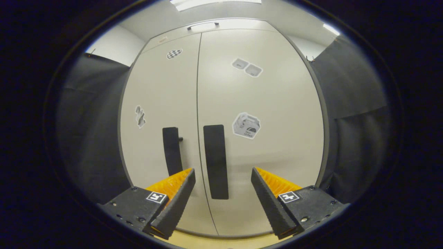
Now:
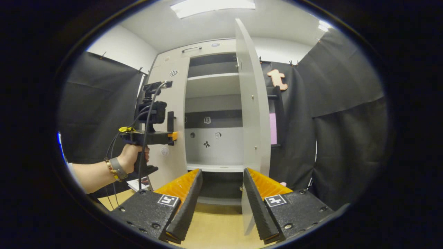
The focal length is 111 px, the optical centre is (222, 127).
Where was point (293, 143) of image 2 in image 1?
hidden
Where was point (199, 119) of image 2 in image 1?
hidden
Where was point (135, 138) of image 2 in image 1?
moved
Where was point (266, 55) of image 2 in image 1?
hidden
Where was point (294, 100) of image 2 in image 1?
hidden
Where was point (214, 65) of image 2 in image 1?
hidden
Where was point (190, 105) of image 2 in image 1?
hidden
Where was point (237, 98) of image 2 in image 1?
hidden
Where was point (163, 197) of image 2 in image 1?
on the gripper
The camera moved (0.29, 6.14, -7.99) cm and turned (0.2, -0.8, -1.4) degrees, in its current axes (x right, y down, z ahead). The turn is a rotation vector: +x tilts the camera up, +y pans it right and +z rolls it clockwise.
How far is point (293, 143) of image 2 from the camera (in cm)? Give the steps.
Same point in image 1: hidden, so can't triangulate
Depth by eye ≈ 80.0 cm
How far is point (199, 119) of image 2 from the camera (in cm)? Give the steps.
Same point in image 1: hidden, so can't triangulate
Depth by eye ≈ 78.1 cm
